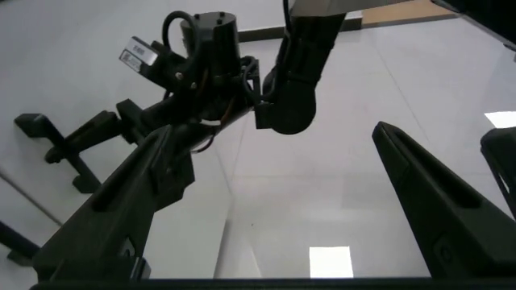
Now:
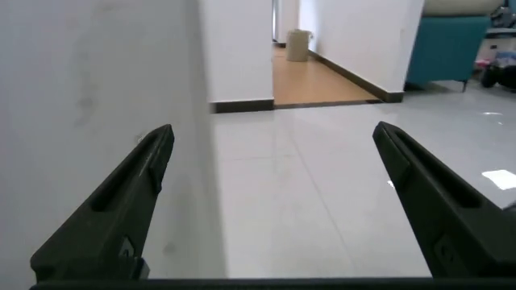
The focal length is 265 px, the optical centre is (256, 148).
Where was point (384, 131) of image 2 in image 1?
on the gripper
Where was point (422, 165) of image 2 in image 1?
on the gripper
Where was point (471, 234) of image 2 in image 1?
on the gripper
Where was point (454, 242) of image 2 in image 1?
on the gripper
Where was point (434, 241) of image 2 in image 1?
on the gripper
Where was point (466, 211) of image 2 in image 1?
on the gripper
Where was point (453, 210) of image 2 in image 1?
on the gripper
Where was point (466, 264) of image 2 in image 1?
on the gripper
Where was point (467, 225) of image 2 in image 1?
on the gripper
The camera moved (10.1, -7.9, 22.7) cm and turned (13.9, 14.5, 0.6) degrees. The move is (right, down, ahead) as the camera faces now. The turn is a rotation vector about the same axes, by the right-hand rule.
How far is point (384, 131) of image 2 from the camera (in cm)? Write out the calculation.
Same point in image 1: it moves with the camera, so can't triangulate
Depth by eye ~ 11.9 cm
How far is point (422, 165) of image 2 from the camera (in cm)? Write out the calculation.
Same point in image 1: it moves with the camera, so can't triangulate
Depth by eye ~ 9.8 cm
